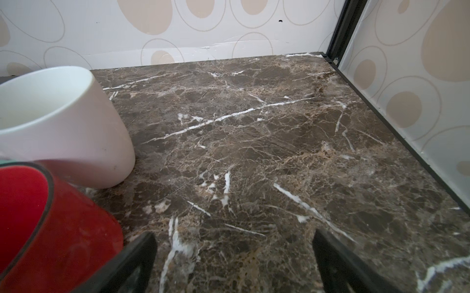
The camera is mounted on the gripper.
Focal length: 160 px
[request] Please find the distance between the red mug at column 38, row 228 and the gripper's fingertips.
[reply] Around 10 cm.
